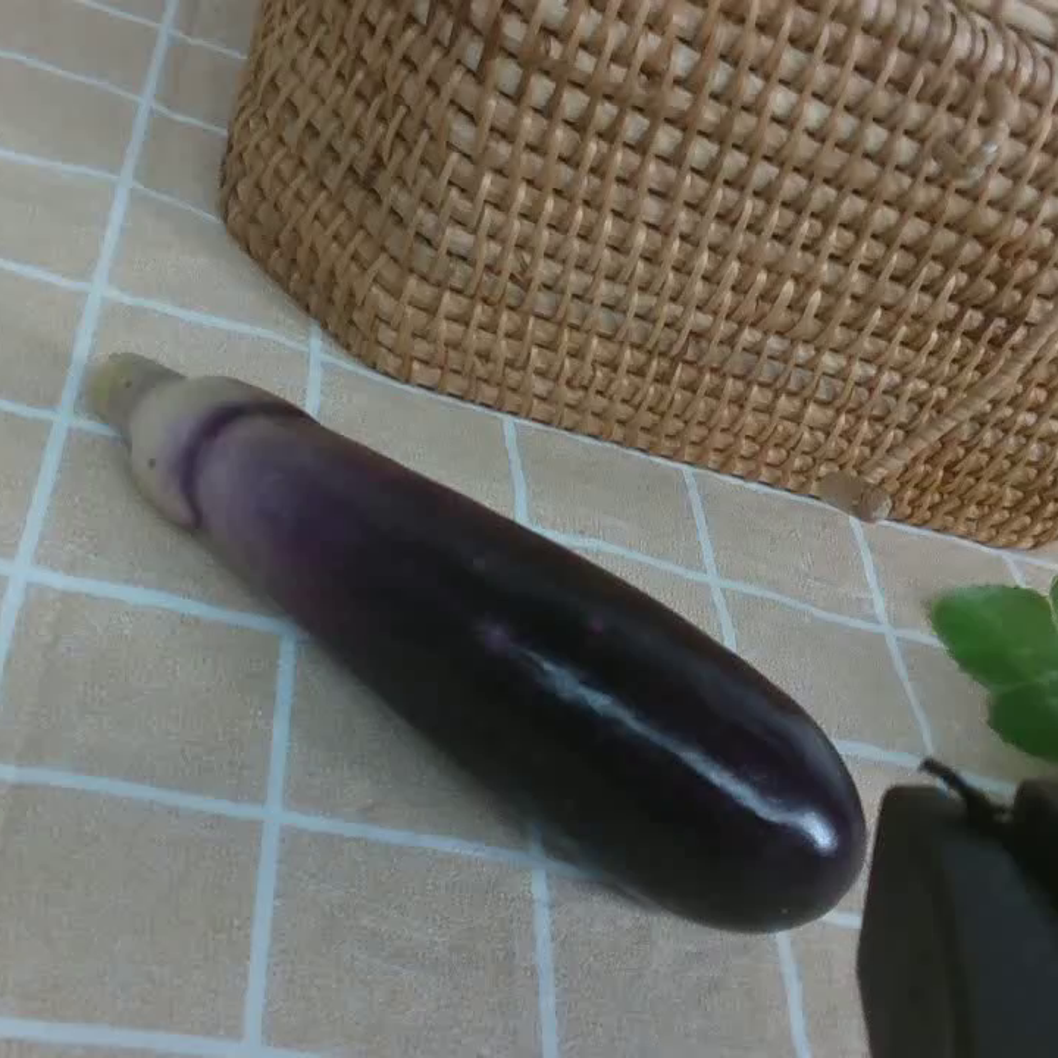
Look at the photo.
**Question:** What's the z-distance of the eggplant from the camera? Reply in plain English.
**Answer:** Close to 0.207 meters.

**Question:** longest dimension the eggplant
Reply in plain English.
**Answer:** around 0.171 meters

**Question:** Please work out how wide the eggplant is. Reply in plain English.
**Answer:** About 0.038 meters.

